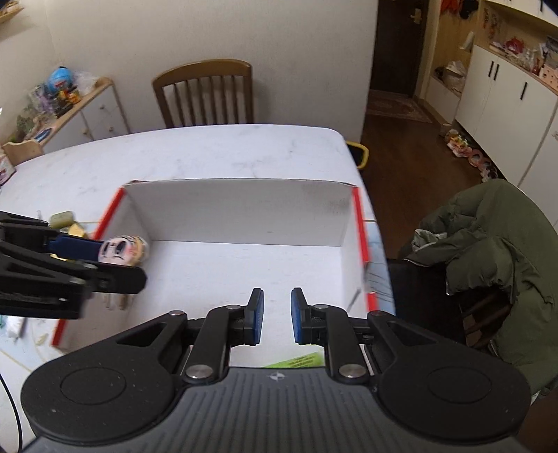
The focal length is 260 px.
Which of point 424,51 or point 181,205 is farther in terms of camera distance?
point 424,51

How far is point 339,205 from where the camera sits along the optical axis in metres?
0.279

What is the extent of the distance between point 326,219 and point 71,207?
500 mm

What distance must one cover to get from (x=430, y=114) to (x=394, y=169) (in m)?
1.244

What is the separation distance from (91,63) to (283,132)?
3.920ft

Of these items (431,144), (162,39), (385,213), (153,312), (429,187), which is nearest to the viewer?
(153,312)

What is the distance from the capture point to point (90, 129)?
2.885 feet

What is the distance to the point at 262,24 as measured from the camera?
2.738 feet

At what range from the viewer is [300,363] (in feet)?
0.781

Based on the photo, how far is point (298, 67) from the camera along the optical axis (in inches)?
39.28

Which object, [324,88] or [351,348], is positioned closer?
[351,348]

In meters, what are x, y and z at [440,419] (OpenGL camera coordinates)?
(0.033, -0.038, -0.035)

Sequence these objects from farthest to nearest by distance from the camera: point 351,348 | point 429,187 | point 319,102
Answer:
1. point 429,187
2. point 319,102
3. point 351,348

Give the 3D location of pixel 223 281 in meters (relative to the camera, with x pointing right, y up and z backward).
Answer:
(-0.065, -0.059, -0.312)

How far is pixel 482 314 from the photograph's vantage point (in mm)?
490

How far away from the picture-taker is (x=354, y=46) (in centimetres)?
89.9

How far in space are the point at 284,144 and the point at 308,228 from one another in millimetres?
250

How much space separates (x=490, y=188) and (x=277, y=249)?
49.8 centimetres

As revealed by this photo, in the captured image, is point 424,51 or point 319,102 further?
point 424,51

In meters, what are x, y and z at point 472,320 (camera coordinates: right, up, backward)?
(0.574, -0.259, -0.577)

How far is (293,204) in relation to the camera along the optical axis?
0.286 m

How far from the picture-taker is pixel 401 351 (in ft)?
0.198

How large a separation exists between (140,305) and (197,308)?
8.1cm
